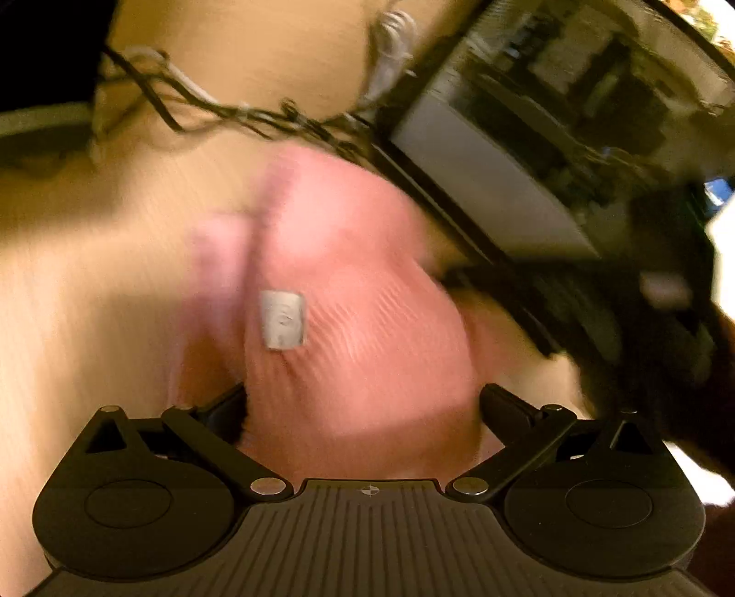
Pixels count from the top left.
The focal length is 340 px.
How far is the point at 416,143 from me, looking through this camera?
(A) 7.9 inches
(B) 15.1 inches
B
How far is the point at 143,458 from me, looking through this camera?
(A) 1.3 inches
(B) 2.3 inches
(C) 4.3 inches
(D) 7.8 inches
B
How far is the point at 457,153 from me, looking through this camera?
(A) 14.2 inches
(B) 25.1 inches
A
How far is the point at 120,289 from me, looking through this camera?
(A) 22.3 inches
(B) 44.9 inches
(C) 11.1 inches
(D) 5.5 inches
D
